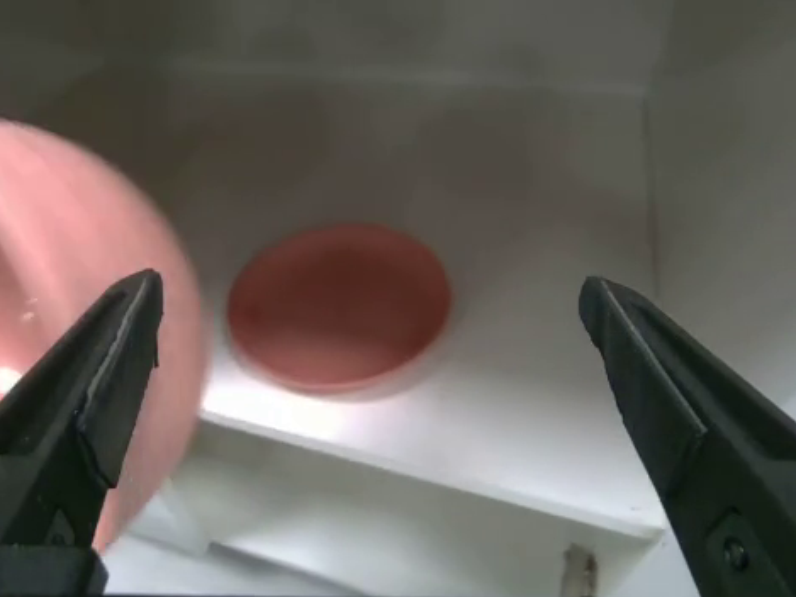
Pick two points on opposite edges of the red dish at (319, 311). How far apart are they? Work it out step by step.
True size ≈ 17.2 cm
Opposite edges: (230, 326), (449, 290)
Size in the image = √((449 − 230)² + (326 − 290)²) = 222 px
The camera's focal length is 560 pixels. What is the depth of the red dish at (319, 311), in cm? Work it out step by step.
Distance = focal length × true size ÷ size in the image = 560 × 17.2 ÷ 222 = 43.4 cm
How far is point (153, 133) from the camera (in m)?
0.67
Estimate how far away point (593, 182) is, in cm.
55.5
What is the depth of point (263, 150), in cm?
64.5
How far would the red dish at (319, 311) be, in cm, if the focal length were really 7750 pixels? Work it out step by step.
Distance = focal length × true size ÷ size in the image = 7750 × 17.2 ÷ 222 = 600.5 cm
